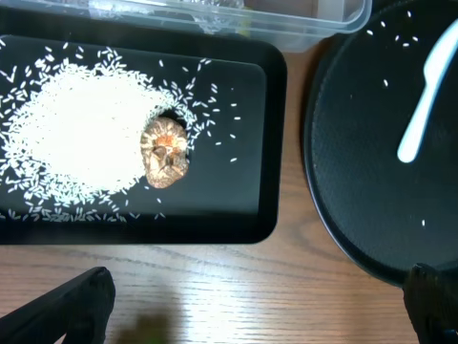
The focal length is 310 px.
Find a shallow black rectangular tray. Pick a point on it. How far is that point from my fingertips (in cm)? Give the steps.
Where the fingertips would meet: pixel (257, 282), depth: about 9.5 cm
Shallow black rectangular tray: pixel (220, 204), depth: about 32.3 cm
Forward = object depth - fingertip depth = 32.3 - 9.5 = 22.8 cm
Right of the fingertips: about -4.0 cm
Down from the fingertips: about -0.1 cm
Straight-line distance = sqrt(forward^2 + right^2 + down^2) = sqrt(22.8^2 + (-4.0)^2 + (-0.1)^2) = 23.1 cm
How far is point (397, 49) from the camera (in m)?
0.35
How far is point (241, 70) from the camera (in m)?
0.31
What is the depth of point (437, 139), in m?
0.37
